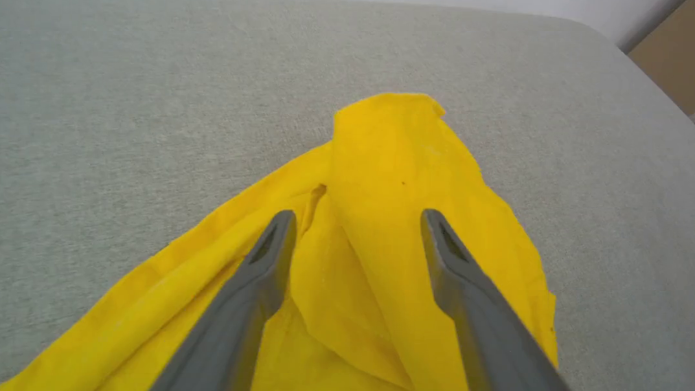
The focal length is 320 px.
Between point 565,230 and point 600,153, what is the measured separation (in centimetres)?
14.1

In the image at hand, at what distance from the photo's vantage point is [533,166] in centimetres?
27.1

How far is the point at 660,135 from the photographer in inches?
15.76

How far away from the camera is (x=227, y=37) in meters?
0.263

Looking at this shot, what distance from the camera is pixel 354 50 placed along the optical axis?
0.294m

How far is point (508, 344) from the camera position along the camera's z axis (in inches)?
2.37

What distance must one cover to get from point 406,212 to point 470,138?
169 millimetres

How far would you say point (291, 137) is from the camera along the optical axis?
0.717 feet

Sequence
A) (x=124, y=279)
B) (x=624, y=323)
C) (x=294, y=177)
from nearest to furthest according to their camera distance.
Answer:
1. (x=124, y=279)
2. (x=294, y=177)
3. (x=624, y=323)

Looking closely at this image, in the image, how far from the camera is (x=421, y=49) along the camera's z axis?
32.6cm

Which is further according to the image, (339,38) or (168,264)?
(339,38)

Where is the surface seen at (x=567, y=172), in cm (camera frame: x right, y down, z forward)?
(20.8, -2.2, 28.3)

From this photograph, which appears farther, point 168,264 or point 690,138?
point 690,138

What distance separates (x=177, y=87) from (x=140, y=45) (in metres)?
0.053

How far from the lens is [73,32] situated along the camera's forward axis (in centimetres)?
23.0

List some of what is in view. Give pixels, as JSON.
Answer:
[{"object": "garment", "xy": [399, 161]}]

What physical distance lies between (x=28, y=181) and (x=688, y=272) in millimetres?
528

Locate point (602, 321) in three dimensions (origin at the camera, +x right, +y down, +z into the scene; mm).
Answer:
(191, 95, 219)
